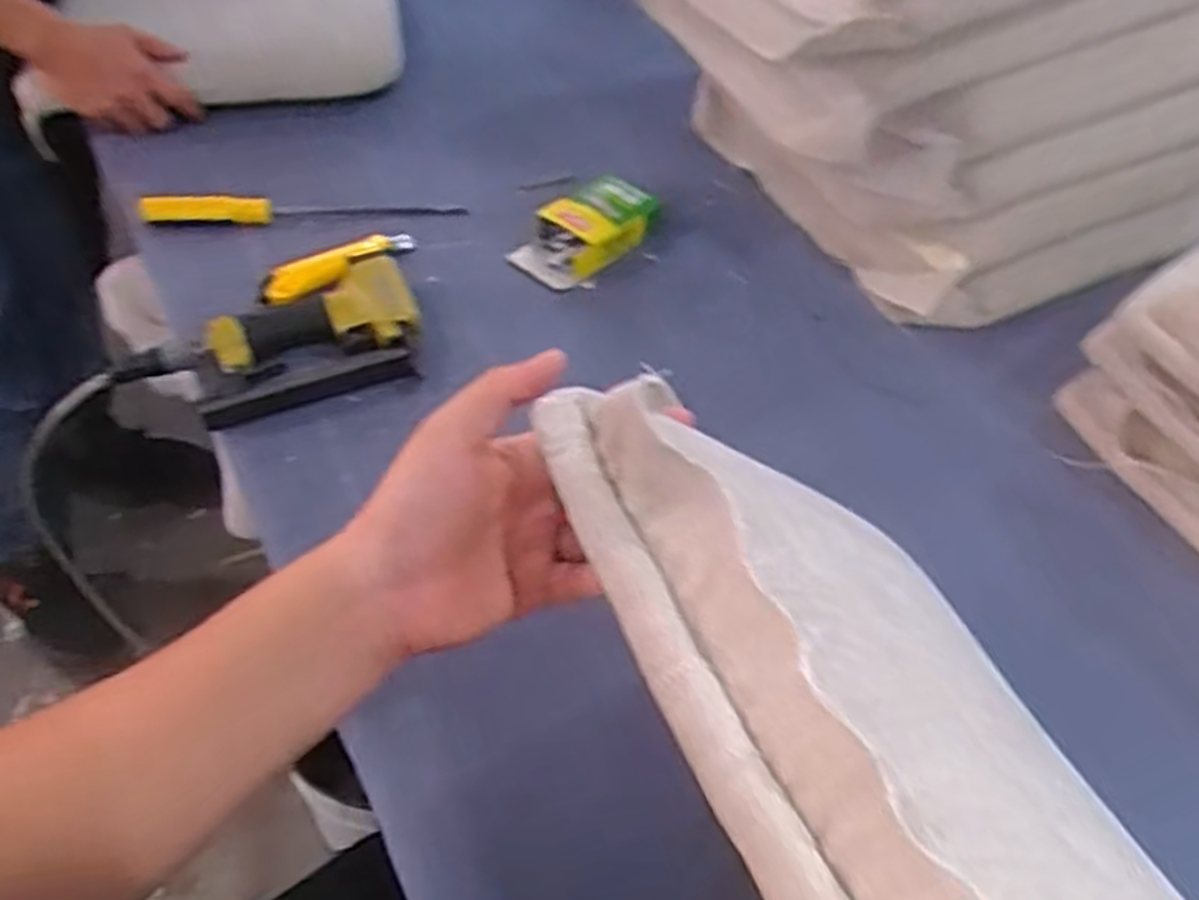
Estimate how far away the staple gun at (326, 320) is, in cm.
80.3
